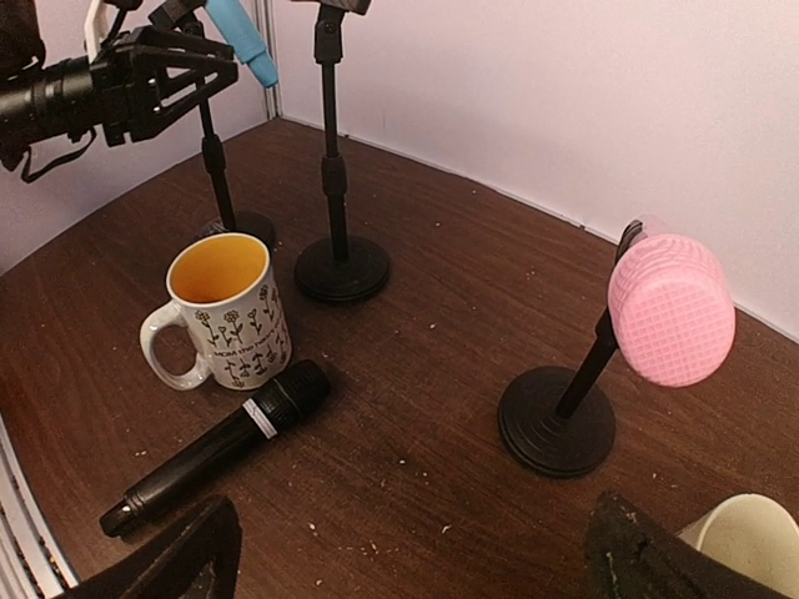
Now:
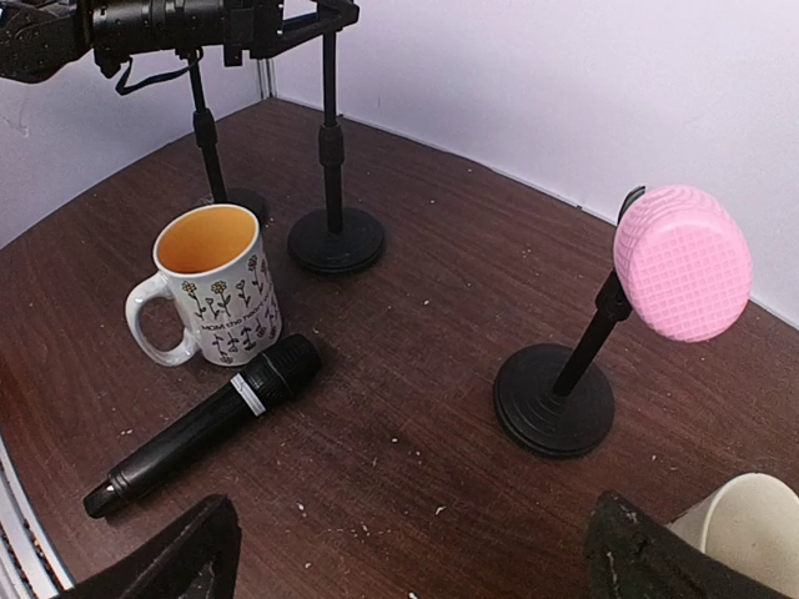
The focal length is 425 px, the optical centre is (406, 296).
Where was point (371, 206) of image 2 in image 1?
[377, 230]
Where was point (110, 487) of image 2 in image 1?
[126, 507]
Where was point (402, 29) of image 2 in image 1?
[406, 51]
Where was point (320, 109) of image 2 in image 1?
[325, 129]
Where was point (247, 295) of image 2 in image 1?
[259, 323]
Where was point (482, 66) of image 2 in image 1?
[485, 88]
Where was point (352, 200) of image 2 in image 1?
[358, 223]
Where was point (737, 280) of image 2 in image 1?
[719, 331]
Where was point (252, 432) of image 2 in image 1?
[264, 454]
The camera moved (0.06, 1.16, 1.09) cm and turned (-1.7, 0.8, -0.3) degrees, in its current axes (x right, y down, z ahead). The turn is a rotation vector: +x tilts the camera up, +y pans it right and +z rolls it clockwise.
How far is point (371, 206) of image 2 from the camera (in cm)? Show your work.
Same point in image 1: (377, 230)
Lens distortion: small
Corrected for the turn = (377, 230) rotated by (1.7, -0.8, 0.3) degrees = (371, 217)
Parallax in y = 217 - 206 = 11 px
Pixels from centre = 217 - 296 = -79 px
Depth = (focal length * move down - pixels from centre * move ahead) / parallax = (425 * 1.16 - (-79) * 1.09) / 11 = (493 - (-86.11)) / 11 = 579.11 / 11 = 52.6 cm
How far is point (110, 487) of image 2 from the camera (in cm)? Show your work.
Same point in image 1: (126, 507)
Lens distortion: too large to triangulate
Depth ~ 24.4 cm
